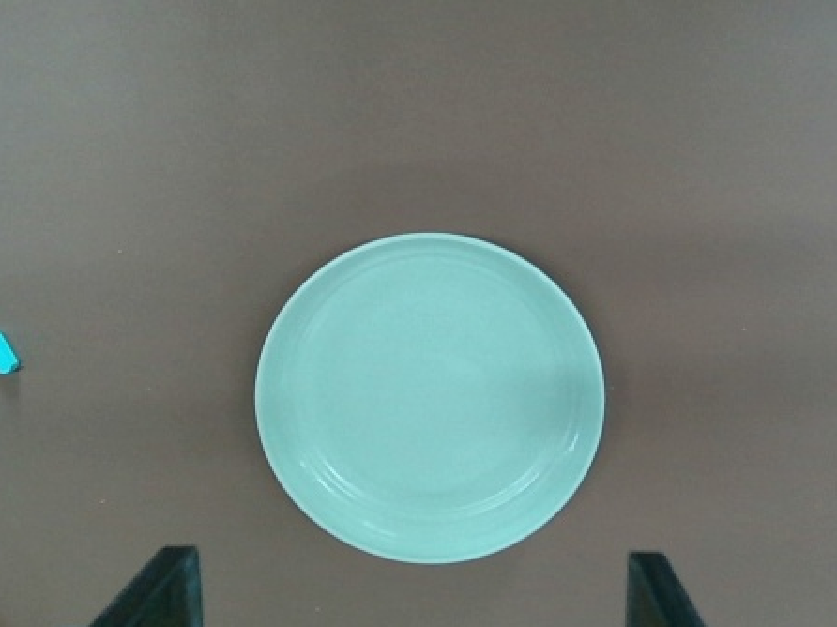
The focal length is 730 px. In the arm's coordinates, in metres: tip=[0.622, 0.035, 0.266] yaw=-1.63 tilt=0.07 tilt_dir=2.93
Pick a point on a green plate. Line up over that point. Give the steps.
Green plate: pixel (432, 389)
Going straight down, the gripper lands at: (450, 319)
Error right in the image ≈ -0.011 m
Error up in the image ≈ -0.043 m
Image right, in the arm's axes = (cos(yaw), sin(yaw)) = (cos(-1.63), sin(-1.63)) = (-0.059, -0.998)
Image up, in the arm's axes = (-sin(yaw), cos(yaw)) = (0.998, -0.059)
Move = error right × image right + error up × image up = -0.011 × (-0.059, -0.998) + (-0.043) × (0.998, -0.059) = (-0.042, 0.014) m
Target = tip + move = (0.622, 0.035) + (-0.042, 0.014) = (0.580, 0.049) m
Length of the move = √((-0.042)² + 0.014²) = 0.044 m
Lined up before the move (within 0.02 m)? 0.044 ≥ 0.02, so no
